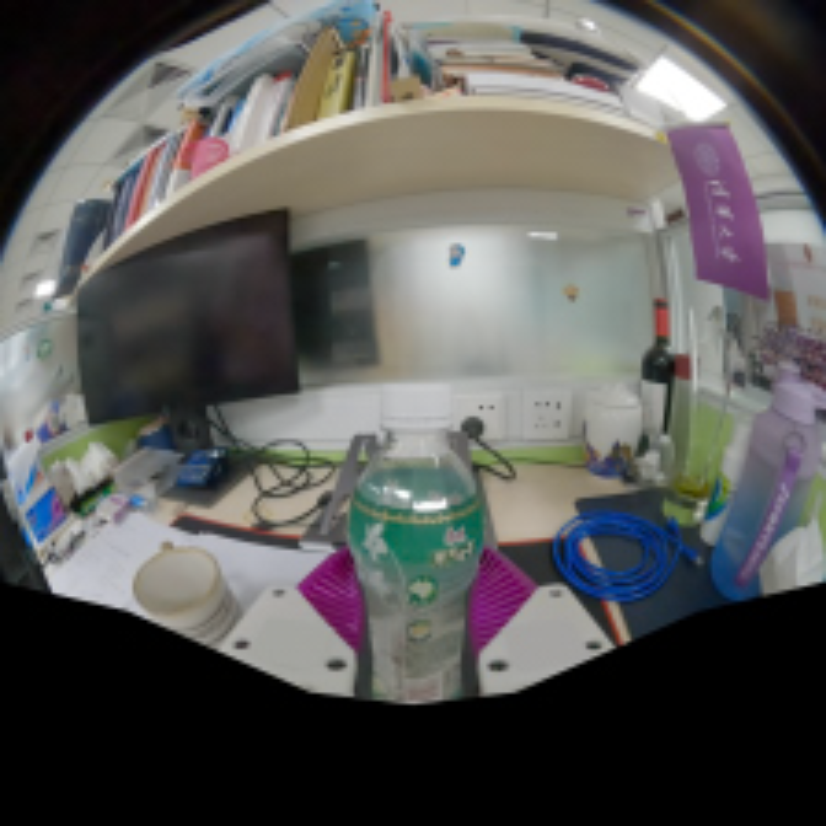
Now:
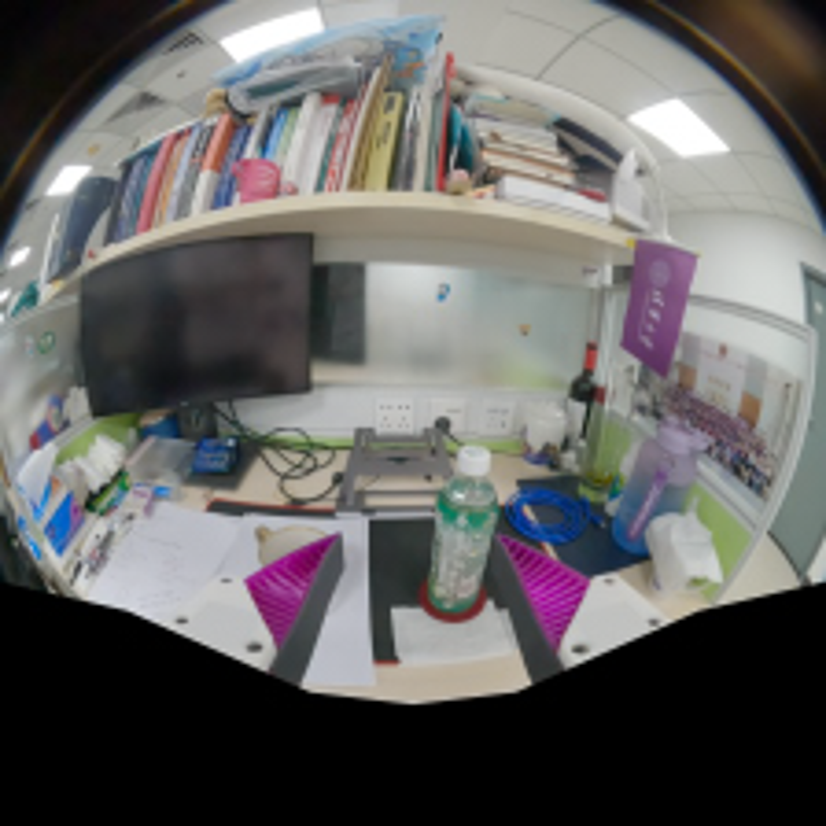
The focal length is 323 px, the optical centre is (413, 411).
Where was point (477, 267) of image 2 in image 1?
[494, 219]
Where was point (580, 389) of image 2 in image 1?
[656, 364]
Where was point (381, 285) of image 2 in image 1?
[383, 261]
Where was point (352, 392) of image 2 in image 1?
[353, 392]
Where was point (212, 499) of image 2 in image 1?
[181, 514]
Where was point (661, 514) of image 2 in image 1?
[788, 532]
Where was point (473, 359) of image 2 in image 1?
[509, 338]
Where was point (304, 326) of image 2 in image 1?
[284, 311]
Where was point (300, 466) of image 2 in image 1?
[289, 484]
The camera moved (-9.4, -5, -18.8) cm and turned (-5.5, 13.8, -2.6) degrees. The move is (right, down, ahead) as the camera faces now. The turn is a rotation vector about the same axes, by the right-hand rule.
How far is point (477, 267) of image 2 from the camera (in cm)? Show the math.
Match in image 1: (494, 219)
Lens distortion: too large to triangulate
Estimated depth ≈ 62.9 cm
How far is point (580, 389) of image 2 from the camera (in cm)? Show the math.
Match in image 1: (656, 364)
Lens distortion: too large to triangulate
Estimated depth ≈ 65.2 cm
